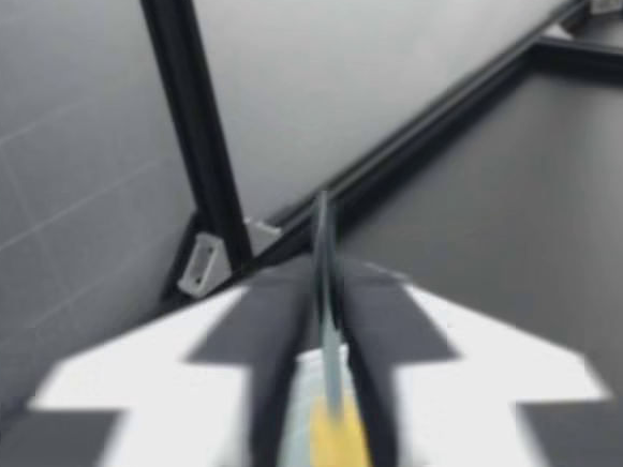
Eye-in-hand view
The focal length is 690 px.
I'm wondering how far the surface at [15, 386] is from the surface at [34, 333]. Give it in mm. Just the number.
30
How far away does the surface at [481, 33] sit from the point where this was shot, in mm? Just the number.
619
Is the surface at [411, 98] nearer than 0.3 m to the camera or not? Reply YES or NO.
NO
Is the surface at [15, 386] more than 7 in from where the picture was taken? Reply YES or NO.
YES
